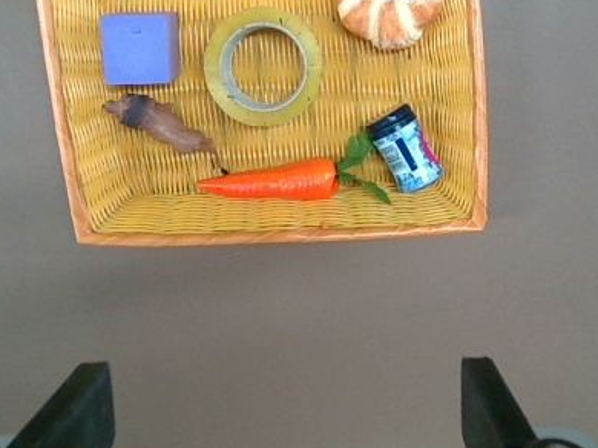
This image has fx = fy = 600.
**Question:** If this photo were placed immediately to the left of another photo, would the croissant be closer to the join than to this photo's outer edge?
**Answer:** yes

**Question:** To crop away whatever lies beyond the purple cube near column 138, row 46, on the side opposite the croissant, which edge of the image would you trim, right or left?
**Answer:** left

